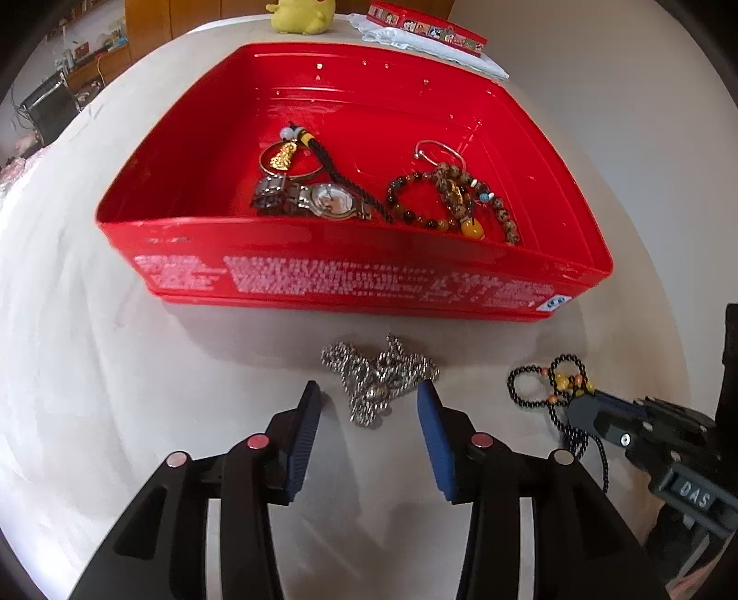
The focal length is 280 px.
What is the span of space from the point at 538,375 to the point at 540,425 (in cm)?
3.2

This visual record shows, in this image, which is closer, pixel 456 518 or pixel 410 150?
pixel 456 518

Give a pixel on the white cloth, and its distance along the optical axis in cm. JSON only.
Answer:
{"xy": [139, 369], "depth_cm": 10.7}

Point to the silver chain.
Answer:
(378, 379)

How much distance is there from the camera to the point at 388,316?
14.6 centimetres

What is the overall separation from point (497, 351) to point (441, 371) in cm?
3.9

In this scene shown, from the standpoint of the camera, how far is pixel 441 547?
10.3 cm

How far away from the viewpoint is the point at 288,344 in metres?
0.130

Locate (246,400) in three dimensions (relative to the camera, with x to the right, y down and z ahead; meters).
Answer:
(-0.056, 0.039, 0.116)

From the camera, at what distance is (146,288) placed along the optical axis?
0.123m

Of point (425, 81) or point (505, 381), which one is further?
point (425, 81)

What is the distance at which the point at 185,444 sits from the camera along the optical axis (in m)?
0.101

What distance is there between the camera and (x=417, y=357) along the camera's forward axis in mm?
140

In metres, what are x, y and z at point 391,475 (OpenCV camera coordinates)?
(0.010, 0.074, 0.115)

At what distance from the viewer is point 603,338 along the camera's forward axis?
178 mm

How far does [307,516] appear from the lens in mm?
101

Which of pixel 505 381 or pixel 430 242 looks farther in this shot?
pixel 505 381

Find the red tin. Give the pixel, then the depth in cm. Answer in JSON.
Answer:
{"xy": [351, 282], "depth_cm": 11.3}

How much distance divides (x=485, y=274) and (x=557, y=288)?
49mm

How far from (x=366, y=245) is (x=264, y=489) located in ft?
0.261
